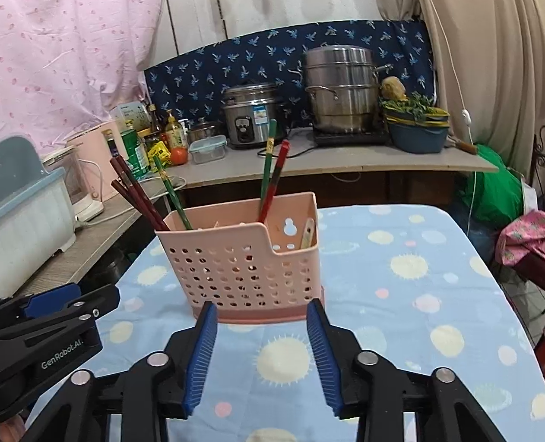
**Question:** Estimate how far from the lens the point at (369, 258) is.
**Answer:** 408 millimetres

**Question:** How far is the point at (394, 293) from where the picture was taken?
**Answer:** 331 millimetres

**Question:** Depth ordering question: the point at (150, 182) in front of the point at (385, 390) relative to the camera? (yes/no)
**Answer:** no

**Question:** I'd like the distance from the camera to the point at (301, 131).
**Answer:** 1248 millimetres

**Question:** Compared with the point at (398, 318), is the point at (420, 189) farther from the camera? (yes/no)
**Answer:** yes

